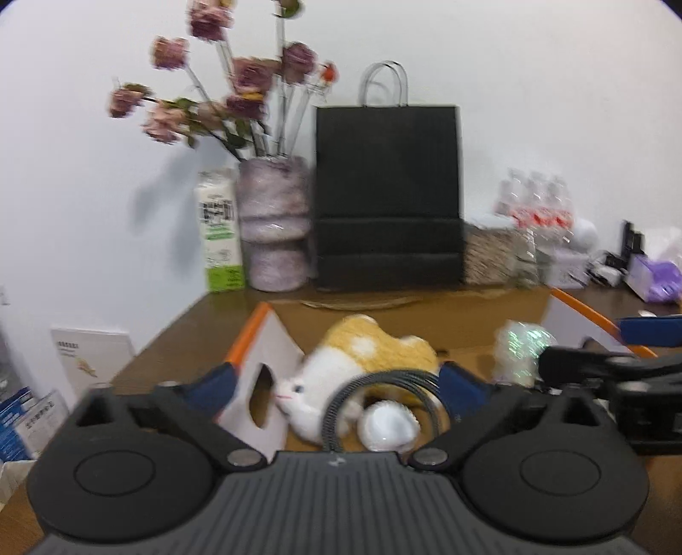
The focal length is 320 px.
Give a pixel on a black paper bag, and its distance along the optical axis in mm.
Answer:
(388, 197), 516 mm

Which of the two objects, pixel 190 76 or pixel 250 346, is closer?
pixel 250 346

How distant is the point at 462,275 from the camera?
1.820 ft

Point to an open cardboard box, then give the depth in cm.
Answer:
[273, 342], 28.4 cm

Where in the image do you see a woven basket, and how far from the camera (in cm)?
[490, 256], 53.7 cm

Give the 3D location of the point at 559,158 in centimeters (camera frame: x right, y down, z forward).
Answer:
(50.7, -29.3, 56.1)

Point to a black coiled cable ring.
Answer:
[384,380]

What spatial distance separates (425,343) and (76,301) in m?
1.00

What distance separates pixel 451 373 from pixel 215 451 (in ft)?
0.33

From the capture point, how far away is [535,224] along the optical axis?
55.8cm

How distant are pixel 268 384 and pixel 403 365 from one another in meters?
0.11

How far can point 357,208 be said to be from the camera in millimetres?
525

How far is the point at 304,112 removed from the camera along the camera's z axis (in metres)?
0.56

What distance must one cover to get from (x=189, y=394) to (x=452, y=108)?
544 mm

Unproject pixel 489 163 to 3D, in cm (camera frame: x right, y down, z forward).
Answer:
(31.6, -25.8, 58.3)

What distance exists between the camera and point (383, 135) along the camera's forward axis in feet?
1.60

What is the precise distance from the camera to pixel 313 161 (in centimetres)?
57.3

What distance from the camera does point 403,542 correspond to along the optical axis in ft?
0.12

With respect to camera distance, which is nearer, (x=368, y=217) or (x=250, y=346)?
(x=250, y=346)

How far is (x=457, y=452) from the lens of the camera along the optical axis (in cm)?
6.1

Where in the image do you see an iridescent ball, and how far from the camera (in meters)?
(522, 348), 0.239 meters
